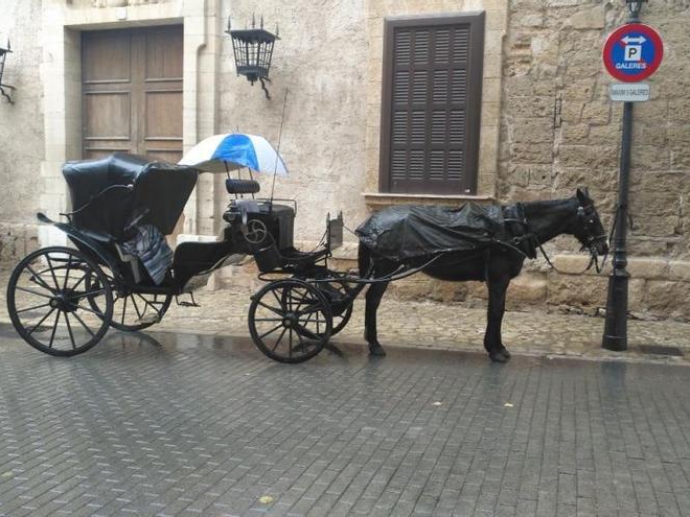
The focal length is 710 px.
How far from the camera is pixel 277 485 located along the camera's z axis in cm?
367

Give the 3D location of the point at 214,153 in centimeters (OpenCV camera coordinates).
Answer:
(-118, -96, 644)

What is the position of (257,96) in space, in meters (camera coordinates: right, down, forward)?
(-1.30, -2.42, 10.60)

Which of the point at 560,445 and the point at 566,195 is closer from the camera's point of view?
the point at 560,445

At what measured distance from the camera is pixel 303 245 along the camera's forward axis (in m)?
10.4

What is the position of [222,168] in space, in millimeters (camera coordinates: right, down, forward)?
(-1301, -953, 7528)

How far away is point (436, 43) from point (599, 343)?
15.0ft

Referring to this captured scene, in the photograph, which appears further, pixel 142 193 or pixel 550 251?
pixel 550 251

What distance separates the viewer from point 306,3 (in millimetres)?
10246

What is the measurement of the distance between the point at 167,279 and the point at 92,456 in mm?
2917

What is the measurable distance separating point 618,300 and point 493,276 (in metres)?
1.69

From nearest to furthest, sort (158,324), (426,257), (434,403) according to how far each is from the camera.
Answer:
(434,403)
(426,257)
(158,324)

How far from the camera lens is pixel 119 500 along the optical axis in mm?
3462

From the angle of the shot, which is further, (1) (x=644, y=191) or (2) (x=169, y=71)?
(2) (x=169, y=71)

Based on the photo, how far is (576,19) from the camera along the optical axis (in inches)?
355

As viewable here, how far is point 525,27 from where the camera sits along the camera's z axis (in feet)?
30.3

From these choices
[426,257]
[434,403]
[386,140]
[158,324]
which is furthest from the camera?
[386,140]

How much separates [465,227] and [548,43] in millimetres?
4125

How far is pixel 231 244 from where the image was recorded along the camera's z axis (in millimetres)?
6633

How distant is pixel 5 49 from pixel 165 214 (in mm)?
6954

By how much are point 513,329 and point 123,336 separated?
4369 mm

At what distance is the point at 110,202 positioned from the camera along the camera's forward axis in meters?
6.54

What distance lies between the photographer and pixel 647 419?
4889 millimetres
